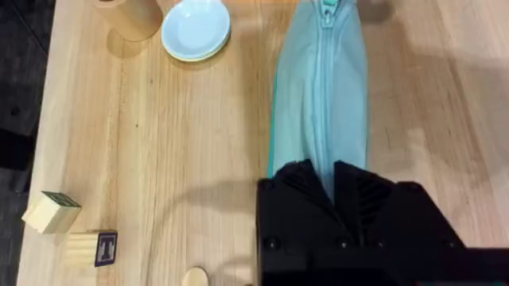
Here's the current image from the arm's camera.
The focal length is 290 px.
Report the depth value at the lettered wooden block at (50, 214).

~270mm

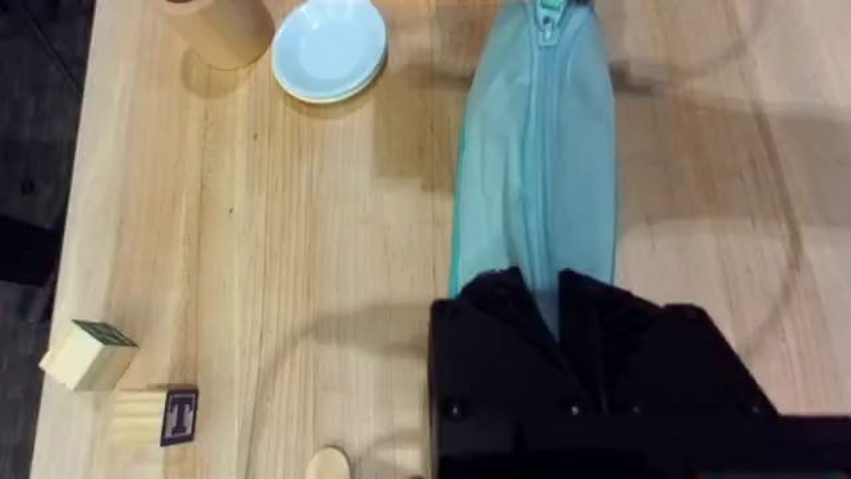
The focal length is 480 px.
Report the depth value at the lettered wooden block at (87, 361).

~271mm

